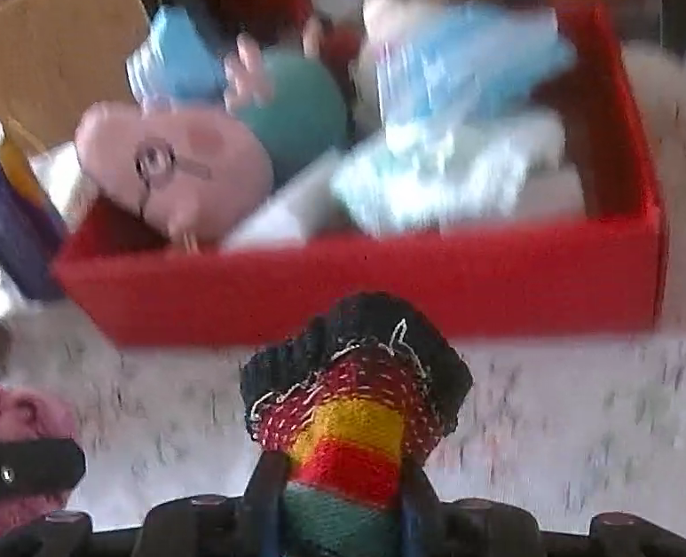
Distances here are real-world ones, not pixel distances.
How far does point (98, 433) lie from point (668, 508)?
0.27 meters

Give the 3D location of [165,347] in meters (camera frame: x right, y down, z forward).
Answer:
(-0.094, 0.036, 0.342)

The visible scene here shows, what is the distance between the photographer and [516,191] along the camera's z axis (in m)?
0.23

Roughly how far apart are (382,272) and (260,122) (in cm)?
12.8

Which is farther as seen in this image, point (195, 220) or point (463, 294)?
point (195, 220)

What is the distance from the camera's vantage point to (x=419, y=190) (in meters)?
0.25

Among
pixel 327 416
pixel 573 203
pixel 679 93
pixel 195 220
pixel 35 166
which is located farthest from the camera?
pixel 35 166

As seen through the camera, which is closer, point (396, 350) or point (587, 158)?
point (396, 350)

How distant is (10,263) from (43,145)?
570 millimetres

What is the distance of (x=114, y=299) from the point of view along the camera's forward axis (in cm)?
31.6

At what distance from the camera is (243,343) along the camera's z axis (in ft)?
1.07

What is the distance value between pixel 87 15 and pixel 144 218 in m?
0.49

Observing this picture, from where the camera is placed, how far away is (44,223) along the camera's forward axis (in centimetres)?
37.9

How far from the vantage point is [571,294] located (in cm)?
25.4

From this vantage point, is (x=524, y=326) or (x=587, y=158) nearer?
(x=524, y=326)

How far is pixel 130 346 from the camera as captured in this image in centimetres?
34.8

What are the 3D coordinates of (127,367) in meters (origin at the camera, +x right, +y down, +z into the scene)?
(-0.117, 0.048, 0.346)

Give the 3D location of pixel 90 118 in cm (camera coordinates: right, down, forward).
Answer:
(-13.1, -8.5, 32.3)

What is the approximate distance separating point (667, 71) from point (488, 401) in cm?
27.1

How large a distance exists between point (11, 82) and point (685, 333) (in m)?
0.85

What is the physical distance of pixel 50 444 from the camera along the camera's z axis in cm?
16.7

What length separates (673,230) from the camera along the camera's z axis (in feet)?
0.98

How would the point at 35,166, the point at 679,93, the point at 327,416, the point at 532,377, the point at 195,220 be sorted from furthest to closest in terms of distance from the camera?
the point at 35,166, the point at 679,93, the point at 195,220, the point at 532,377, the point at 327,416
